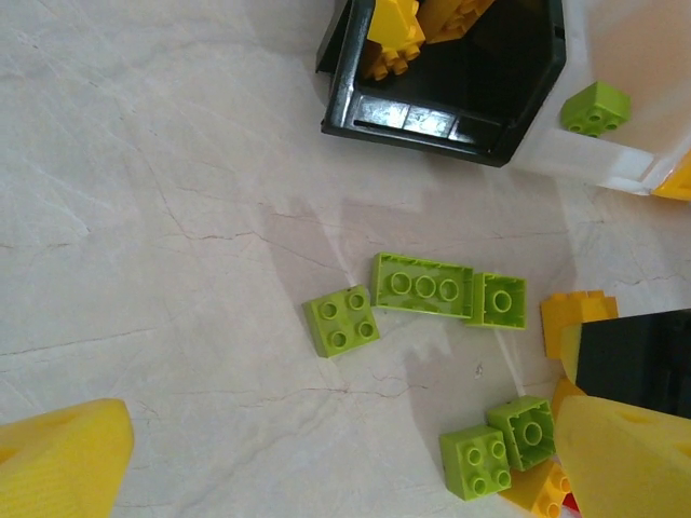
Compare the depth of the spot at (249, 299) and the spot at (522, 175). Which is farther?
The spot at (522, 175).
Depth check: is the spot at (527, 389) in front of the spot at (526, 104) from the camera's point of view? (Y/N)
N.
Depth estimate for the green square brick at pixel (342, 319), please.
22.6 centimetres.
Is the spot at (573, 137) out past 10 centimetres from the camera? (Y/N)
Y.
